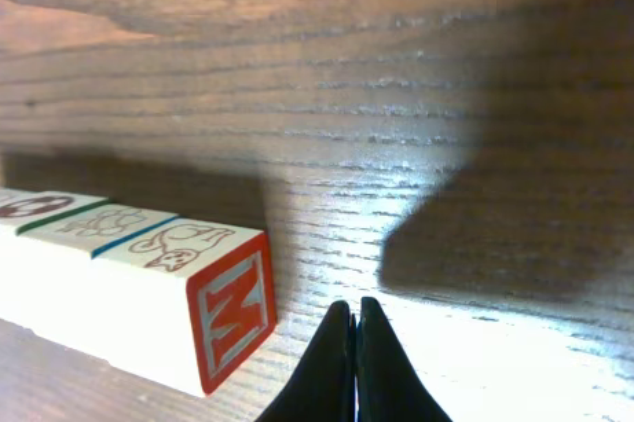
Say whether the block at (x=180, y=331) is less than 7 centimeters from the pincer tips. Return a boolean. True
